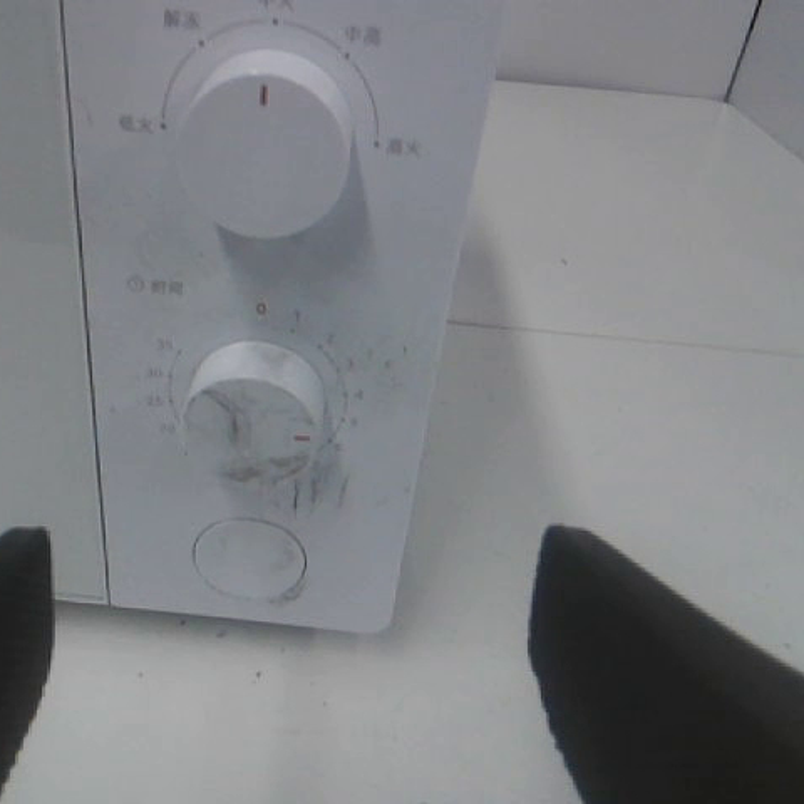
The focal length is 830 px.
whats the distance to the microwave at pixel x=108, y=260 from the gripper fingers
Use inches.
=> Approximately 4.6in.
